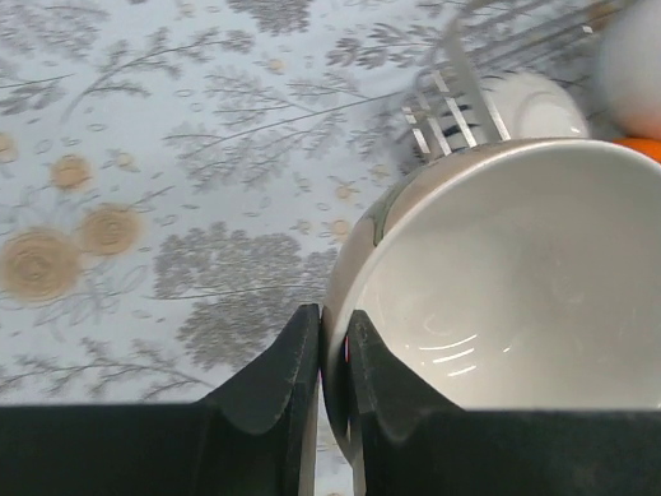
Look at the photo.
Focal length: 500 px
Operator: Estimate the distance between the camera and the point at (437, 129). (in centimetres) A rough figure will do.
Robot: That's 31 centimeters.
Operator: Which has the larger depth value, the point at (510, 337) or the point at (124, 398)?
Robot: It's the point at (124, 398).
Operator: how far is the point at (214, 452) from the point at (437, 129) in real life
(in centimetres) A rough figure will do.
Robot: It's about 30 centimeters.
